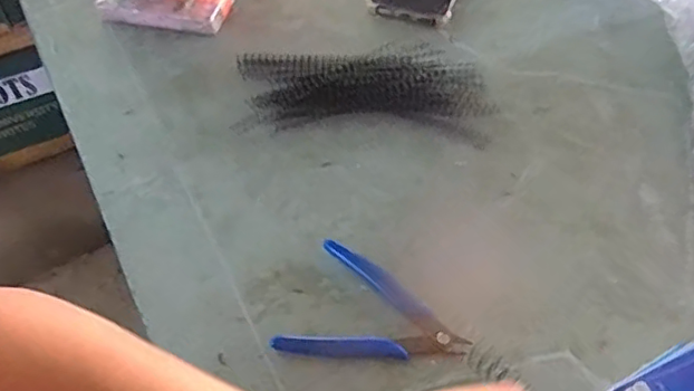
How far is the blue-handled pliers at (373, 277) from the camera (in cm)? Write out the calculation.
Edge pixels: (269, 342), (471, 342)
Physical size across the view ≈ 14.0 cm
Apparent size = 471 - 269 = 202 px
Focal length ≈ 640 px
Distance = focal length · physical size / apparent size = 640 · 14.0 / 202 = 44.4 cm
